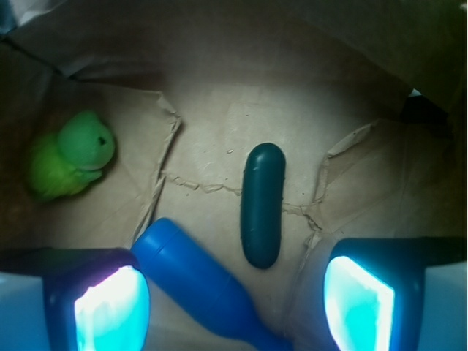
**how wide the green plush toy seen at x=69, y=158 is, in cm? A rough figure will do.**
4 centimetres

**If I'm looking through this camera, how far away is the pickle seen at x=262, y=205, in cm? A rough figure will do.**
14 centimetres

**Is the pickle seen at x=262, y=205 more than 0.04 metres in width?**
no

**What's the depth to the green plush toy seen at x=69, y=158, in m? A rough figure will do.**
0.14 metres

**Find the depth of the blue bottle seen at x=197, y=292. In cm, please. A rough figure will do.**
13 centimetres

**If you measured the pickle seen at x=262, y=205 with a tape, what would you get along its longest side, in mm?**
72 millimetres

